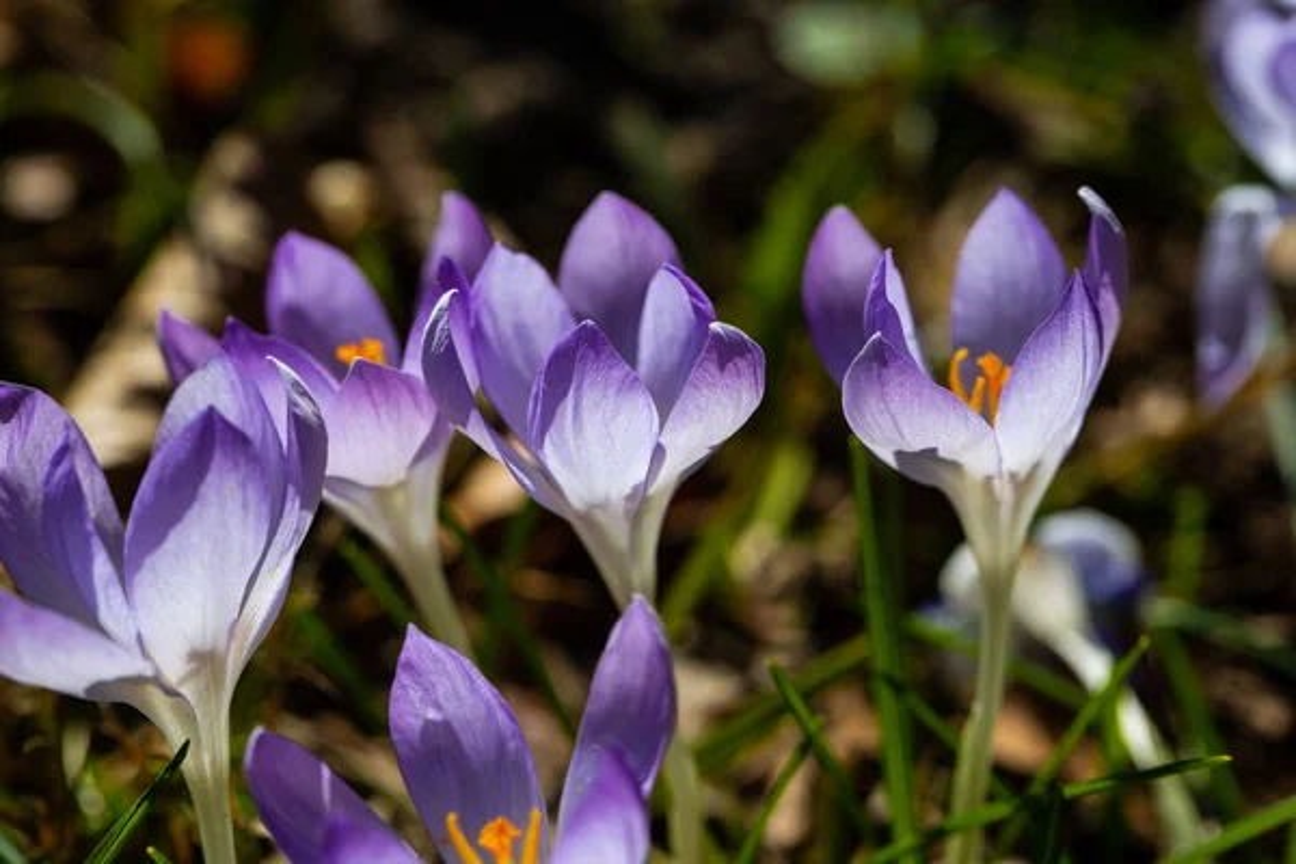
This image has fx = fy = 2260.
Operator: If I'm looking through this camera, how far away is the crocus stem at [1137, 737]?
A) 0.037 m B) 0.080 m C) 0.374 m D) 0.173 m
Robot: C) 0.374 m
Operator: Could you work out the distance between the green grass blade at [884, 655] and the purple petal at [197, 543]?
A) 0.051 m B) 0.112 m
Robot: B) 0.112 m
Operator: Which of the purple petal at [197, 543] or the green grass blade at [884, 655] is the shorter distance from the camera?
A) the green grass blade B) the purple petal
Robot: B) the purple petal
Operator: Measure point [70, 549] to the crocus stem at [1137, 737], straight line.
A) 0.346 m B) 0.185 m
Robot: B) 0.185 m
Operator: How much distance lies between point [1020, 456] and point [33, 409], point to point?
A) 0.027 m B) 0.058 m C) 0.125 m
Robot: C) 0.125 m
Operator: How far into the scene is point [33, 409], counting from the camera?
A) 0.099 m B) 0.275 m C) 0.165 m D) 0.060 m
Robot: B) 0.275 m
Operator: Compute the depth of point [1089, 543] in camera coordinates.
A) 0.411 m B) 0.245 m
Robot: A) 0.411 m
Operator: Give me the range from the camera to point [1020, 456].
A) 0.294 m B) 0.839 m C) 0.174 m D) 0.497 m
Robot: A) 0.294 m
